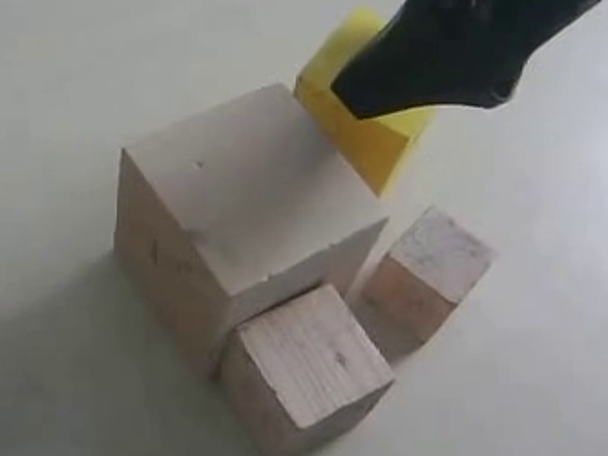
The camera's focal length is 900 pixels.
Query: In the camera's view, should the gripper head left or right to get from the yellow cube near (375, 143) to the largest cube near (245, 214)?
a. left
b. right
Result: a.
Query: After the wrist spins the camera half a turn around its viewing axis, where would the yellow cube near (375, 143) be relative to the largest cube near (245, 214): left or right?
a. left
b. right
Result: a.
